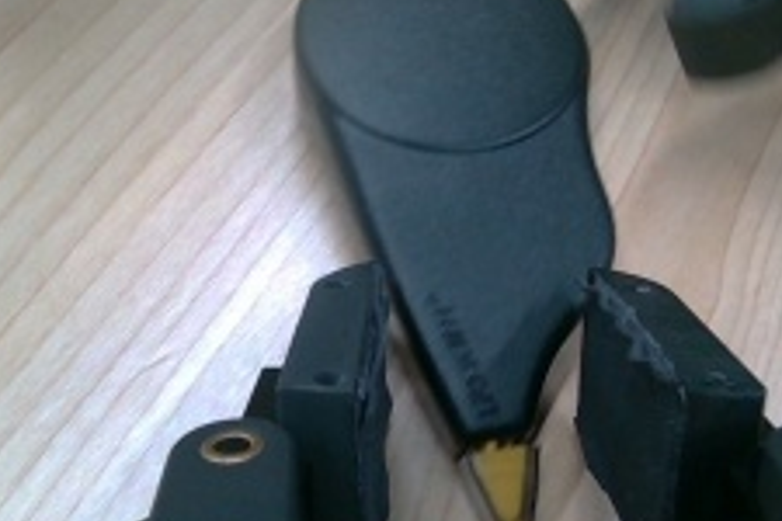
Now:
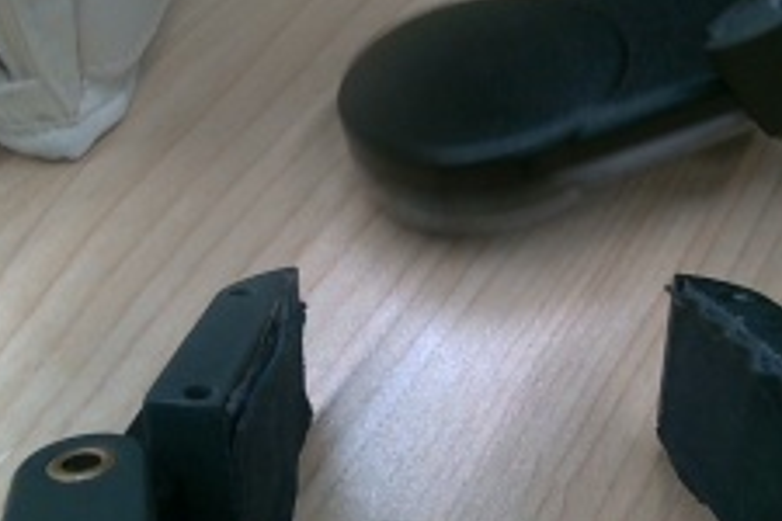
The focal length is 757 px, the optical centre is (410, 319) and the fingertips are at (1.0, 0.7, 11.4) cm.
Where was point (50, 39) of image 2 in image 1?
out of view
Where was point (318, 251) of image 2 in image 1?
[167, 157]
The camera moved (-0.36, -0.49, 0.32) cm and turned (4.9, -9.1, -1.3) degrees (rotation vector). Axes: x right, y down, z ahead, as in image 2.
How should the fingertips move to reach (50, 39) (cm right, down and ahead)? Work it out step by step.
Same point in image 1: out of view, so can't triangulate
Depth ≈ 12.0 cm
Right of the camera = (x - centre x) × depth / focal length = (50 - 410) × 12.0 / 757 = -5.7 cm
Down from the camera = (y - centre y) × depth / focal length = (39 - 319) × 12.0 / 757 = -4.4 cm
From the fingertips = (right, down, depth) - fingertips = (-5.7, -4.4, 12.0) - (1.0, 0.7, 11.4) = (-6.7, -5.1, 0.6) cm
Would closing now pinch that exact spot? no
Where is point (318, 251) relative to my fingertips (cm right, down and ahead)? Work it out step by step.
Same point in image 1: (167, 157)
Lens distortion: small
With the camera's turn undone = (167, 157) rotated by (-4.9, 9.1, 1.3) degrees = (300, 225)
Shift in y = 225 - 251 = -26 px
Pixels from centre = 225 - 319 = -94 px
Depth = (focal length × move down - pixels from centre × move ahead) / shift = (757 × (-0.49) - (-94) × 0.32) / (-26) = (-370.93 - (-30.08)) / (-26) = -340.85 / (-26) = 13.1 cm
Right of the camera = (x - centre x) × depth / focal length = (318 - 410) × 13.1 / 757 = -1.6 cm
Down from the camera = (y - centre y) × depth / focal length = (251 - 319) × 13.1 / 757 = -1.2 cm
From the fingertips = (right, down, depth) - fingertips = (-1.6, -1.2, 13.1) - (1.0, 0.7, 11.4) = (-2.6, -1.9, 1.7) cm
Would closing now pinch that exact spot? no
